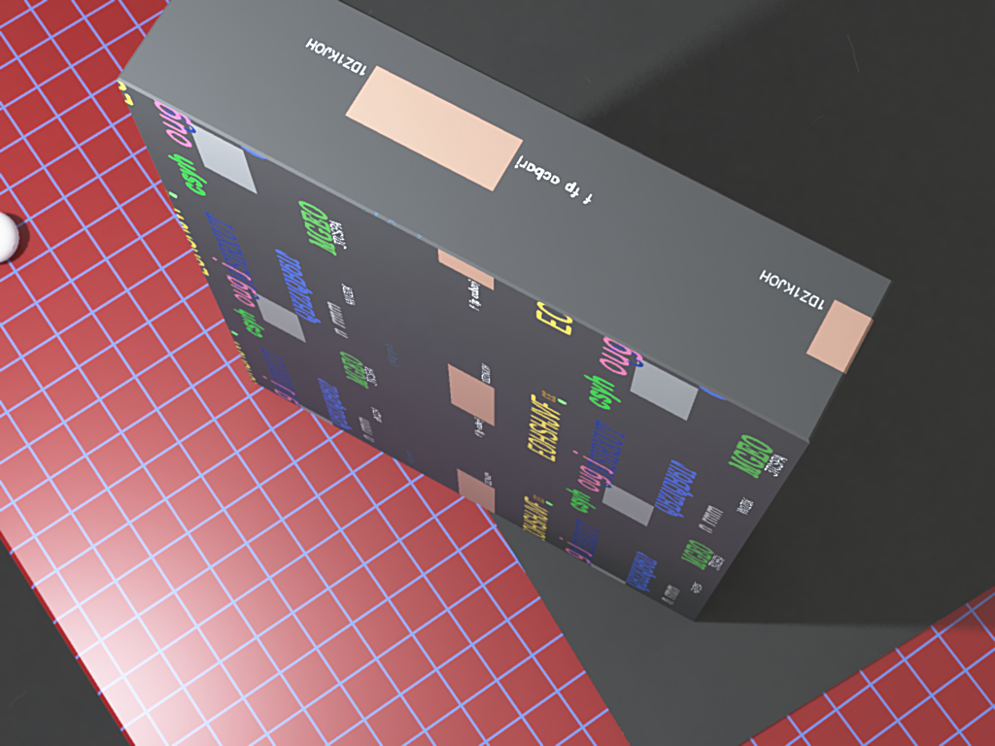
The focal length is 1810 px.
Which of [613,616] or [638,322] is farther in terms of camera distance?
[613,616]

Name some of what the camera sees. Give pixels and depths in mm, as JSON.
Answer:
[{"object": "box", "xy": [496, 285], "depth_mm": 494}]

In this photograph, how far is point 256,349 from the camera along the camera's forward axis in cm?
72.6

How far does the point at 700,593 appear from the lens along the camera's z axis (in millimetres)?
702

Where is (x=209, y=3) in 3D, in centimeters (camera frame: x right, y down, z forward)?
(-8.2, -10.5, 51.3)

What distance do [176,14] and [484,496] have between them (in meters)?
0.30

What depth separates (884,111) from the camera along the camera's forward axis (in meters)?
0.83

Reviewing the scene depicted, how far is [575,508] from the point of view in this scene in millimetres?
684

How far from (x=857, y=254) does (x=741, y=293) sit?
0.33 meters

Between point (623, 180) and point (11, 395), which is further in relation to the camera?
point (11, 395)

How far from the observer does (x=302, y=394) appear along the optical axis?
2.487 feet

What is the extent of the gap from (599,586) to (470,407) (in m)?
0.16

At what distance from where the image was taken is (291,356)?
703 mm

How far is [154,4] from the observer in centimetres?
84.4

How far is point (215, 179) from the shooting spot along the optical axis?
543mm

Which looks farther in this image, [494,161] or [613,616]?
[613,616]

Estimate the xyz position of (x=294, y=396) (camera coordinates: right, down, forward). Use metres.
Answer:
(-0.086, 0.010, 0.770)

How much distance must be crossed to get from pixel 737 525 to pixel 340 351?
0.529 feet
